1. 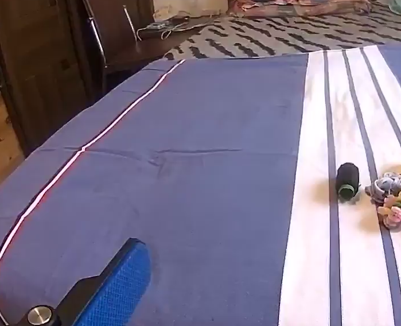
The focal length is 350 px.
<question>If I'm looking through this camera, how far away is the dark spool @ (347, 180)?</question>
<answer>Around 37.5 centimetres.</answer>
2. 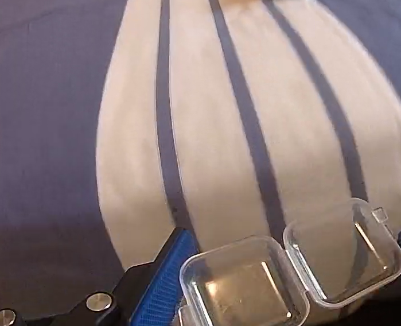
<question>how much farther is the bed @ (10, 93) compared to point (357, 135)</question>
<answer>Around 10.2 centimetres deeper.</answer>
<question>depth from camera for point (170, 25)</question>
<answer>32.0 centimetres.</answer>
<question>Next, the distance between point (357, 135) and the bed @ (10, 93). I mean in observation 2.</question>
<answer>Estimated: 30.1 centimetres.</answer>
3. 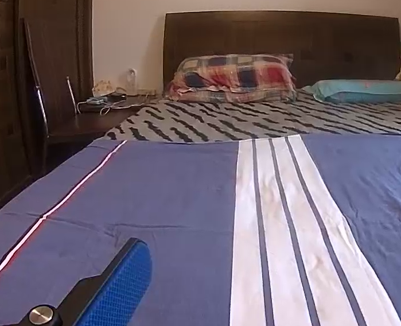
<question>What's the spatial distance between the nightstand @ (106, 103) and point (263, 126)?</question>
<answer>107.1 centimetres</answer>
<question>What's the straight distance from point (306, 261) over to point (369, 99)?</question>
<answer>That's roughly 139.6 centimetres.</answer>
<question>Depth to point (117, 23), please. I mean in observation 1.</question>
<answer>I'd say 179.4 centimetres.</answer>
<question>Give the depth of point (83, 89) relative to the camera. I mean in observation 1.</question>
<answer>Roughly 173.0 centimetres from the viewpoint.</answer>
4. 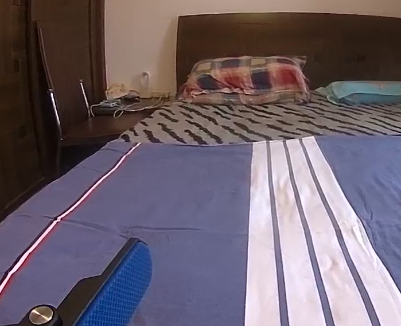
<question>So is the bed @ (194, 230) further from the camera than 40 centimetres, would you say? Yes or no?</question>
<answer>yes</answer>
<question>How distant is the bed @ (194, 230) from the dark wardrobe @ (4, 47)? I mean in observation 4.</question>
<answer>The distance is about 136.4 centimetres.</answer>
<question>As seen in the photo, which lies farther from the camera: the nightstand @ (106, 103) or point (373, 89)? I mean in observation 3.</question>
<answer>The nightstand @ (106, 103) lies farther out.</answer>
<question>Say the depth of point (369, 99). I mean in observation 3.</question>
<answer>Approximately 161.7 centimetres.</answer>
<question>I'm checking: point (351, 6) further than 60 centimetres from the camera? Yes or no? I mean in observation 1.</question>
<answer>yes</answer>
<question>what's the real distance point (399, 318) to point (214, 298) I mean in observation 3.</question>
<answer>Around 23.5 centimetres, point to point.</answer>
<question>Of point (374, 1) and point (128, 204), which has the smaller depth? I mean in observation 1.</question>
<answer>Point (128, 204).</answer>
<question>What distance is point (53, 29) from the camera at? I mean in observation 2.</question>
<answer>Roughly 37.5 centimetres.</answer>
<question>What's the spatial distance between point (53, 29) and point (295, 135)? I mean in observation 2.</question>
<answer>They're about 32.3 centimetres apart.</answer>
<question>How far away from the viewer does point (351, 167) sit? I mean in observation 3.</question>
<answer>Roughly 82.1 centimetres.</answer>
